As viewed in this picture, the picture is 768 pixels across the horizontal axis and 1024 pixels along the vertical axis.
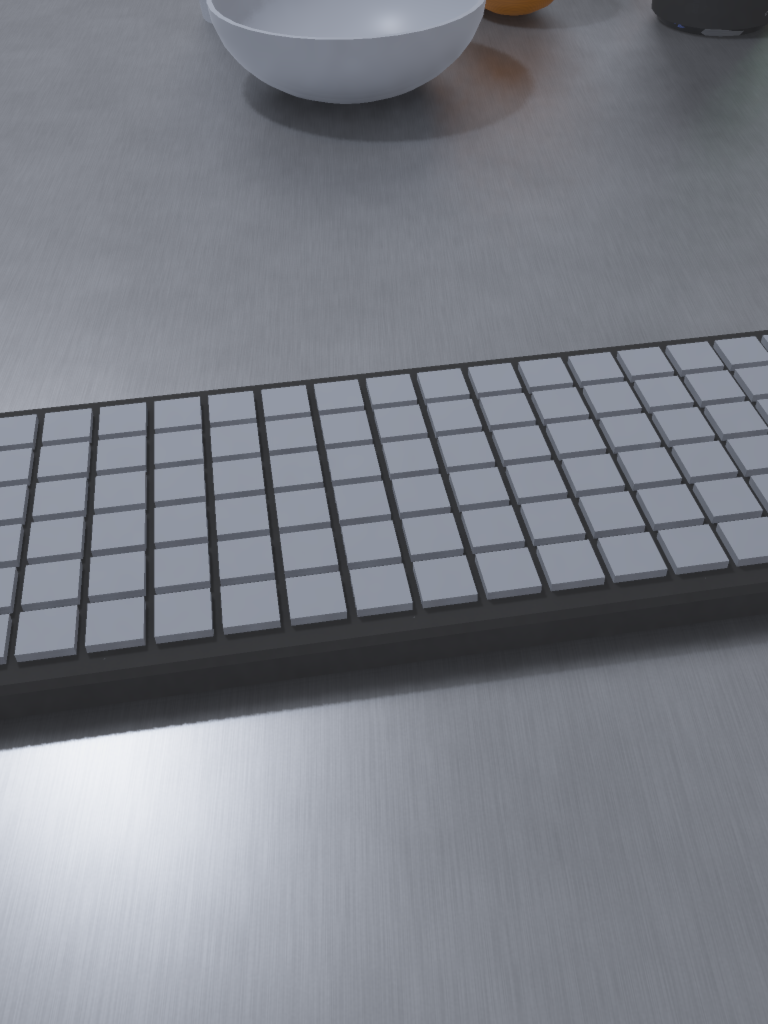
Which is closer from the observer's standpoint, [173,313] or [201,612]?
[201,612]

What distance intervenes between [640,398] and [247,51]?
0.33 metres

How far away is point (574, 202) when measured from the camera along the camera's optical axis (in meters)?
0.52

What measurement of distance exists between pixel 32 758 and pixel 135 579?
0.188 ft

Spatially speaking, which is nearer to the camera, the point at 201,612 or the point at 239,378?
the point at 201,612

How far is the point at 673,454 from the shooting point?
0.35 meters

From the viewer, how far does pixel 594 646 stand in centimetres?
30.7

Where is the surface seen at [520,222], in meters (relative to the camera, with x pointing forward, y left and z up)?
(0.501, -0.065, 0.139)

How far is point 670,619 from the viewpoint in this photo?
307 millimetres

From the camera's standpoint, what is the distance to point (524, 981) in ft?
0.77

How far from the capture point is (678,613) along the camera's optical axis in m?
0.31

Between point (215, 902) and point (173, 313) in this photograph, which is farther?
point (173, 313)

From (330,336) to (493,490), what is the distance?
13.1 centimetres

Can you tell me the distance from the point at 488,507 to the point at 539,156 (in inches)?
11.64

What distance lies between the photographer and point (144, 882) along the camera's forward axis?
0.837 feet

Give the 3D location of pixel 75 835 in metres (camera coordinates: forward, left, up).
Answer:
(0.265, 0.078, -0.082)

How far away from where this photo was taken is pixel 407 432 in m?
0.36
